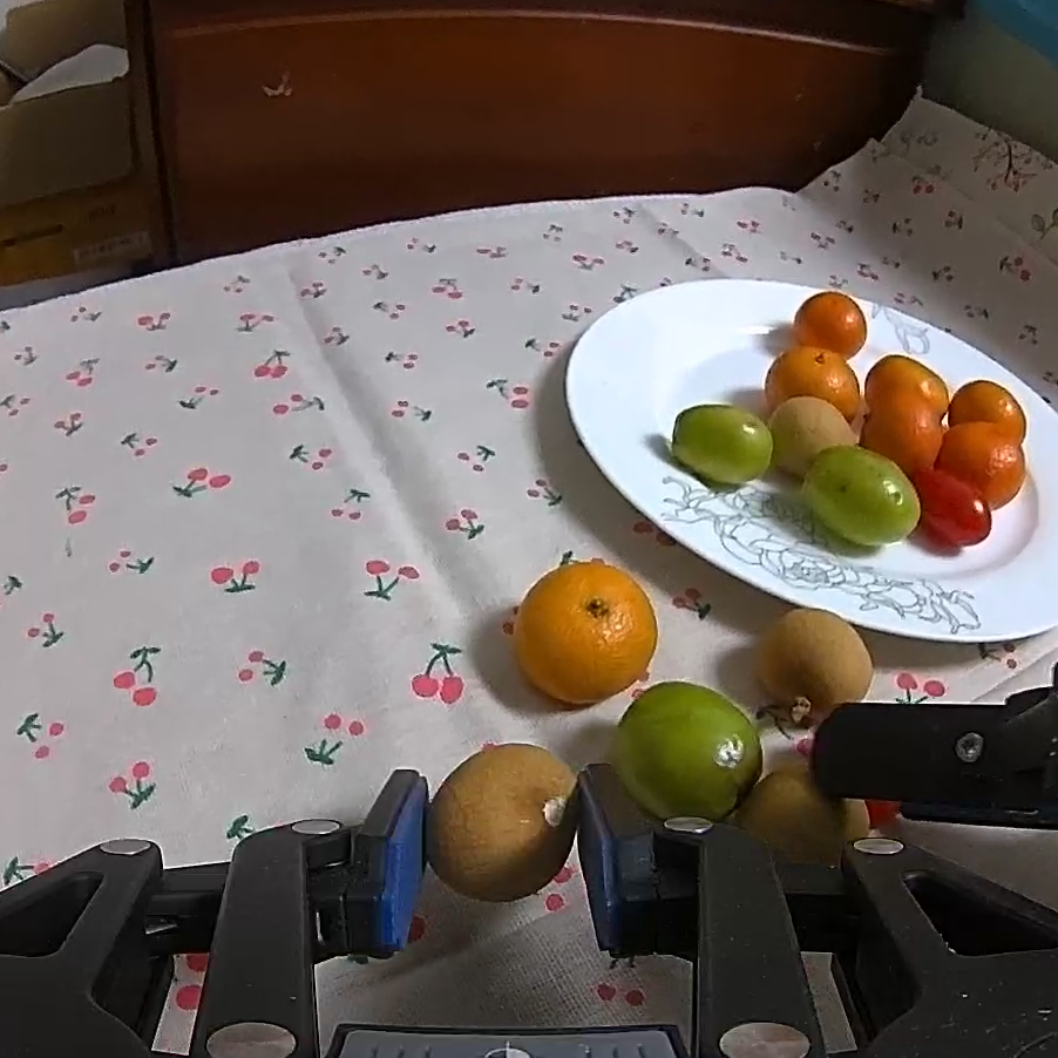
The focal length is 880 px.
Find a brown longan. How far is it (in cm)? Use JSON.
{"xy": [502, 823], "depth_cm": 13.6}
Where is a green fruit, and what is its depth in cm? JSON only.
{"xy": [684, 752], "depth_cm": 17.6}
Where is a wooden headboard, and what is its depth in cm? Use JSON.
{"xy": [508, 85], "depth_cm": 40.4}
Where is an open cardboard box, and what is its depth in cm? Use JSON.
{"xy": [39, 155], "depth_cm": 45.4}
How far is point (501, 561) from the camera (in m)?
0.24
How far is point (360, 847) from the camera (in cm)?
11.2
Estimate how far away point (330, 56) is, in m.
0.37
